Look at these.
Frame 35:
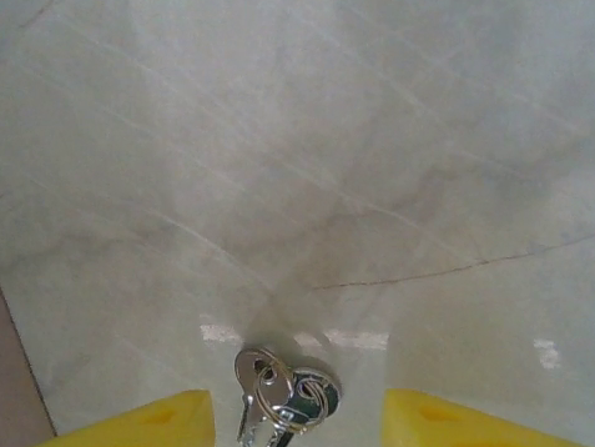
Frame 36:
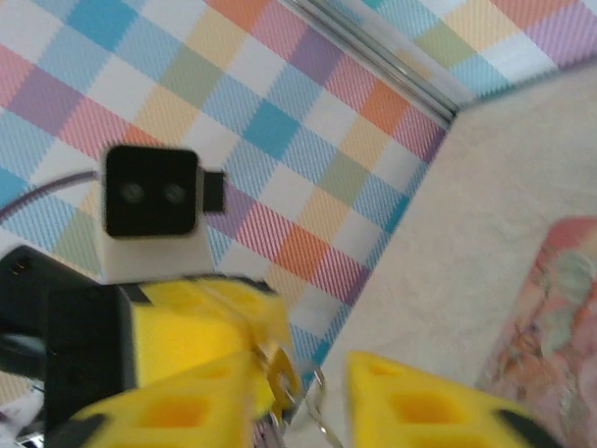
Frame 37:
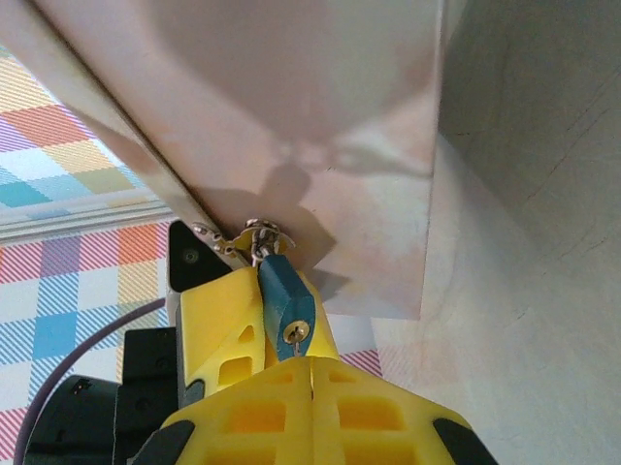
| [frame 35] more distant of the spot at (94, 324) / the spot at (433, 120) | The spot at (94, 324). |
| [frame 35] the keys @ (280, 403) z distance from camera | 10.2cm. |
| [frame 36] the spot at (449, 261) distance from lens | 55.6cm. |
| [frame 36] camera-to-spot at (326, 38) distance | 76.9cm. |
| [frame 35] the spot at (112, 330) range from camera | 11.0cm. |
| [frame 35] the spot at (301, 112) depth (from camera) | 8.3cm. |
